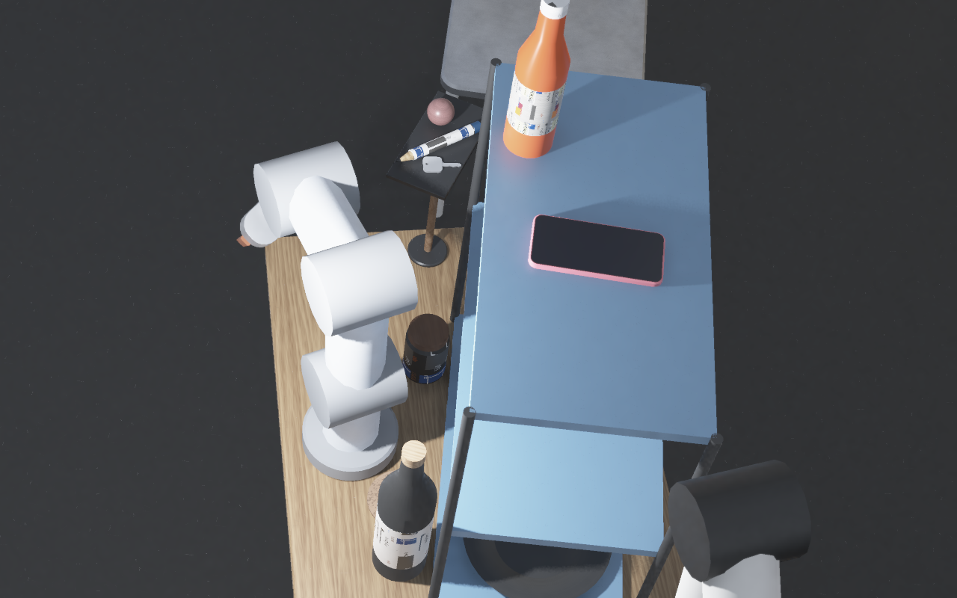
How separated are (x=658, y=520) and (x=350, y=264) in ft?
1.601

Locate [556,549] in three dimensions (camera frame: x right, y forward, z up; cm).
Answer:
(10.9, 211.9, -35.0)

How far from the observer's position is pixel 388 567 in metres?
2.058

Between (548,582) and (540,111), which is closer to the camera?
(540,111)

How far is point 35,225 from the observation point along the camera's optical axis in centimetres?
347.4

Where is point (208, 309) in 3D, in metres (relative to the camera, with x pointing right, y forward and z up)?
(-0.604, 3.393, -0.023)

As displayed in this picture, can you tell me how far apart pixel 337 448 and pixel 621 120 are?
64.5 centimetres

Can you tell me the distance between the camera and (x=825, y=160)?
12.606 feet

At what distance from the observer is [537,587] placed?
2.077m

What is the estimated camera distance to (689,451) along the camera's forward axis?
3.312 m

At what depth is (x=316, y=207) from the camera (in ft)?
6.440

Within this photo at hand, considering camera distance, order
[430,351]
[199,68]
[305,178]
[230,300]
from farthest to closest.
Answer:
1. [199,68]
2. [230,300]
3. [430,351]
4. [305,178]

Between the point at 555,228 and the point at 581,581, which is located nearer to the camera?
the point at 555,228

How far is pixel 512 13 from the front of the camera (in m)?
3.375

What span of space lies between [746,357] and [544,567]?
4.867ft

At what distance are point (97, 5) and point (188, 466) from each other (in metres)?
1.365

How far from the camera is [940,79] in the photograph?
405.1cm
